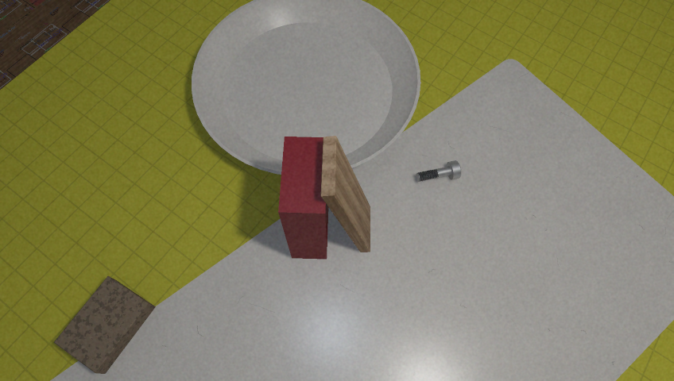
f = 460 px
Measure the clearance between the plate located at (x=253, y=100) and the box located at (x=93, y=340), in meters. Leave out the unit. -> 0.154
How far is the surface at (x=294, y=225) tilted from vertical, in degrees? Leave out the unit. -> 0
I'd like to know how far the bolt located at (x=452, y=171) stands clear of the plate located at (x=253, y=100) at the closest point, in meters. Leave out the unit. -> 0.041
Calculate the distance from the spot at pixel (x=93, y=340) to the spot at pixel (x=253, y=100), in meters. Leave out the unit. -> 0.281
